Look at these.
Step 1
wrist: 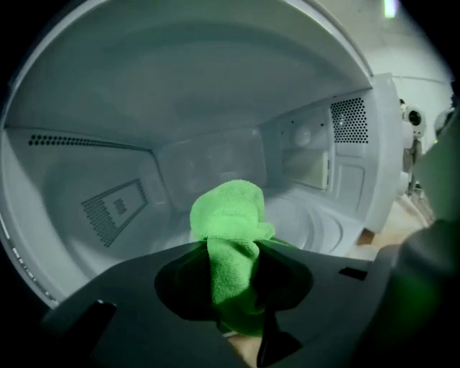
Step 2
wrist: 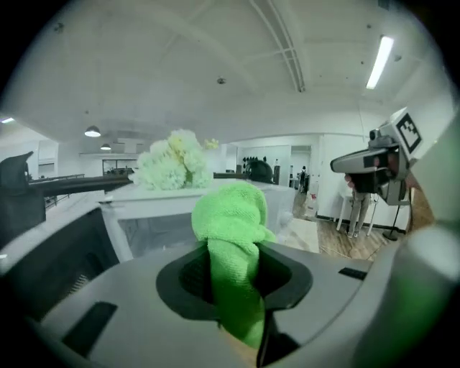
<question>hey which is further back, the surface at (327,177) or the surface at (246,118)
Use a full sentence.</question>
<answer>Of the surface at (327,177) and the surface at (246,118), the more distant from the viewpoint is the surface at (246,118).</answer>
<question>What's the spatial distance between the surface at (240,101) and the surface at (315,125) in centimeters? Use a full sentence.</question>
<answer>The distance of the surface at (240,101) from the surface at (315,125) is about 253 cm.</answer>
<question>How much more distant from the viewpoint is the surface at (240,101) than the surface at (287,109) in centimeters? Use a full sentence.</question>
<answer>From the camera, the surface at (240,101) is more distant than the surface at (287,109) by 75 cm.</answer>
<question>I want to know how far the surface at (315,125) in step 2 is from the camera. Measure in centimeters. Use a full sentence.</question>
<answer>From the lens, the surface at (315,125) in step 2 is about 219 cm away.</answer>
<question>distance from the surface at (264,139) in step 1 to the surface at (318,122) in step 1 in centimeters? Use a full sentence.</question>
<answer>The estimated distance from the surface at (318,122) in step 1 to the surface at (264,139) in step 1 is 16 cm.</answer>
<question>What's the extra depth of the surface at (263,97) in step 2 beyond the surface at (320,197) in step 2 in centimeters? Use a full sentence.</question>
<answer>Relative to the surface at (320,197) in step 2, the surface at (263,97) in step 2 is further back by 43 cm.</answer>
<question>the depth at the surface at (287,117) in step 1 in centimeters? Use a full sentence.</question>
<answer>Measured from the camera, the surface at (287,117) in step 1 is 19 cm away.</answer>
